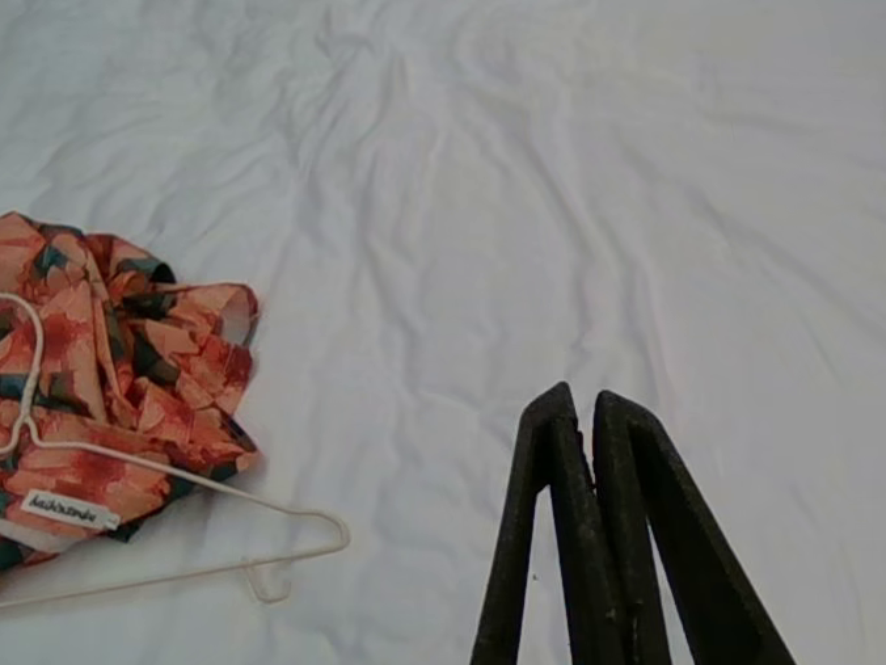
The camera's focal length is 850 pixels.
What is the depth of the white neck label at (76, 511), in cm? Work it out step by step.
True size ~ 6.1 cm
Endpoints: (24, 498), (118, 523)
Size in the image = sqrt((118 - 24)**2 + (523 - 498)**2) = 97 px
Distance from the camera = focal length * true size / size in the image = 850 * 6.1 / 97 = 53.5 cm
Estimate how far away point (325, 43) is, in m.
0.896
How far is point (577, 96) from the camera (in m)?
0.838
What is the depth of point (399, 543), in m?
0.588
